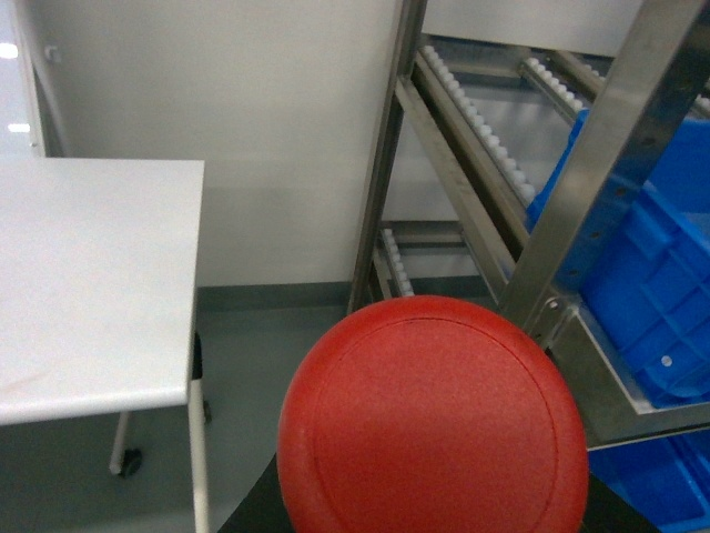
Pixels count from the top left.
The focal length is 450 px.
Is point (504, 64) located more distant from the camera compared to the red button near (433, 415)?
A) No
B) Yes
B
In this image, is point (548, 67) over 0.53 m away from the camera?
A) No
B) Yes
B
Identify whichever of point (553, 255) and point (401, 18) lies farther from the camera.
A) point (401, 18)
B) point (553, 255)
A
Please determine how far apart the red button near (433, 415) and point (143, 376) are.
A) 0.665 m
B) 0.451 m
B
